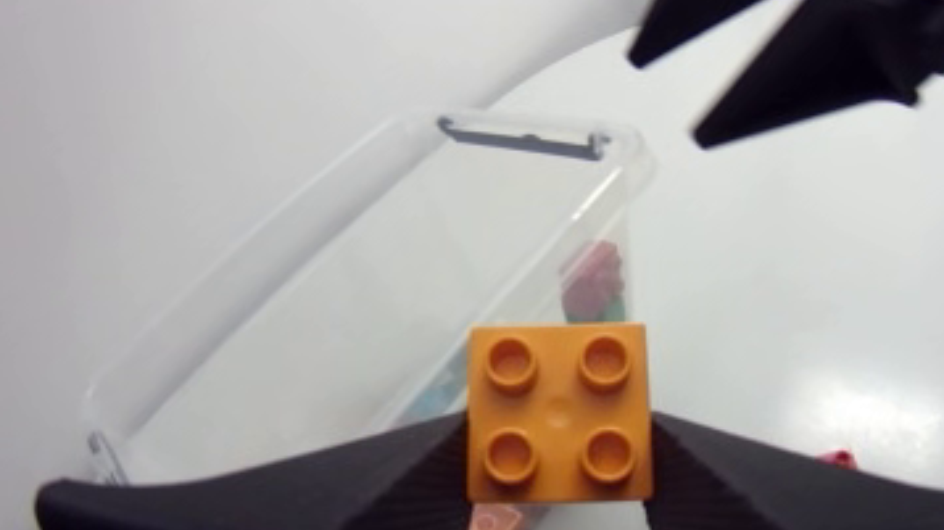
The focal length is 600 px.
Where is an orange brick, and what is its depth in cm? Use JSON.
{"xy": [557, 391], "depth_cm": 10.1}
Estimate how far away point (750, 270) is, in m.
0.438
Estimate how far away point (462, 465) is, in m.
0.093
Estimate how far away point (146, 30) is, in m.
0.418
